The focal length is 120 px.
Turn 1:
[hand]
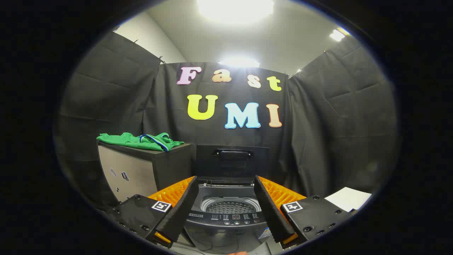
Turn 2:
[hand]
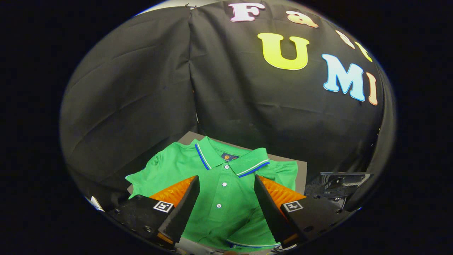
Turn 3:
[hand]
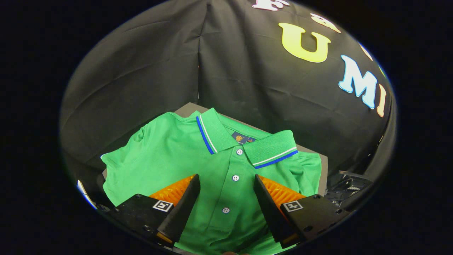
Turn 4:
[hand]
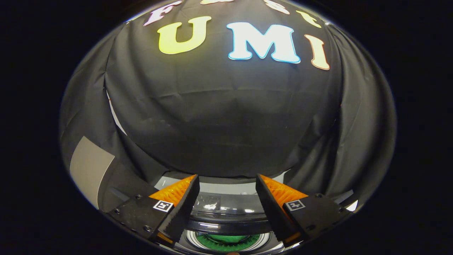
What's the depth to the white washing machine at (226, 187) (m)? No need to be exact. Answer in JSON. {"result_m": 0.92}
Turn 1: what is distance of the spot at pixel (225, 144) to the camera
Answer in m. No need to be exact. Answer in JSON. {"result_m": 1.07}
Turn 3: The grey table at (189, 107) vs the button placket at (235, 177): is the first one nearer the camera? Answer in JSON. {"result": false}
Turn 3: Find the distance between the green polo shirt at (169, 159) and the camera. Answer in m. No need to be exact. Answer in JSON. {"result_m": 0.16}
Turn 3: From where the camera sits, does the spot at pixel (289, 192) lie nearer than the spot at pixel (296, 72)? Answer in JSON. {"result": true}
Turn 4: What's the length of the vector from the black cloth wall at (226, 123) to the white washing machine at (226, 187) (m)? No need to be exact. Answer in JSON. {"result_m": 0.67}
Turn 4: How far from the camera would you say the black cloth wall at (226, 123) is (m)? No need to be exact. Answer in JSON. {"result_m": 0.65}
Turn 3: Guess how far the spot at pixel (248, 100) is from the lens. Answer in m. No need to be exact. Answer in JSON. {"result_m": 0.73}
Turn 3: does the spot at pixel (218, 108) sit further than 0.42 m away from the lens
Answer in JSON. {"result": true}
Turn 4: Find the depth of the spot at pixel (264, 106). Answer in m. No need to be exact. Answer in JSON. {"result_m": 0.57}
